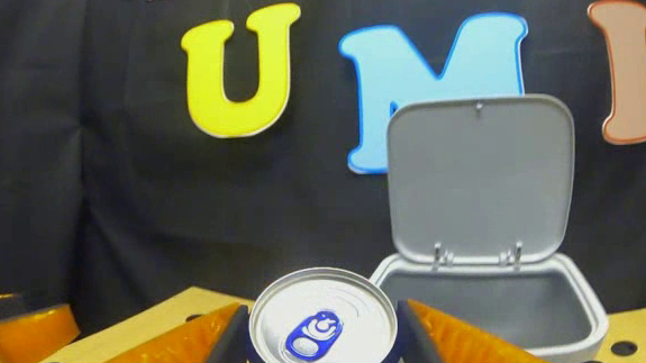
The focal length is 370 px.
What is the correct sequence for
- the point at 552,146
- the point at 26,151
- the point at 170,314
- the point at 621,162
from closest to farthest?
the point at 552,146 < the point at 621,162 < the point at 170,314 < the point at 26,151

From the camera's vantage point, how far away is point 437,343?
4.40 inches

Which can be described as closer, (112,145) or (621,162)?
(621,162)

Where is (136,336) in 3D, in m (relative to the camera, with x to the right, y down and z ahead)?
(-0.370, 0.361, 0.590)

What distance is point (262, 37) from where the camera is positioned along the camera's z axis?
0.68 meters

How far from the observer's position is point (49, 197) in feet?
2.79

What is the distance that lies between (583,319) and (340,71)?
591 millimetres

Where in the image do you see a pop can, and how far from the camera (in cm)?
(324,337), 12.6 cm

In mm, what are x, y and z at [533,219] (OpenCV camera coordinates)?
(221, 50, 332)

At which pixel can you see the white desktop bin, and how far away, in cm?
(566, 324), 25.1 cm

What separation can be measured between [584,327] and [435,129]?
0.25 metres

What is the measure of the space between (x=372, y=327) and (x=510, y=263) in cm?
30.1

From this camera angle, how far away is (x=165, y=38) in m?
0.77

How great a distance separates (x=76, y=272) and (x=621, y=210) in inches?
55.74

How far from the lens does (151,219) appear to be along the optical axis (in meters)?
0.88

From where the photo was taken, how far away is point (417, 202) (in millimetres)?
370

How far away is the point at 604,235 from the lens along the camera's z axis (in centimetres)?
53.2

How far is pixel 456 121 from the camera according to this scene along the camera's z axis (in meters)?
0.33

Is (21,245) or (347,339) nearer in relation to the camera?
(347,339)
